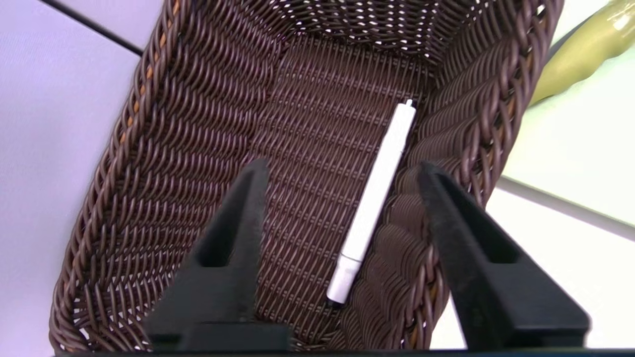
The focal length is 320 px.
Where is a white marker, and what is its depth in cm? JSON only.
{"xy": [374, 198], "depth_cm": 23.6}
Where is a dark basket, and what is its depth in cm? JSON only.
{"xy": [163, 164], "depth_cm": 21.3}
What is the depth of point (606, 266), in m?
0.204
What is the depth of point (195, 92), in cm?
21.5
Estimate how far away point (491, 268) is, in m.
0.082
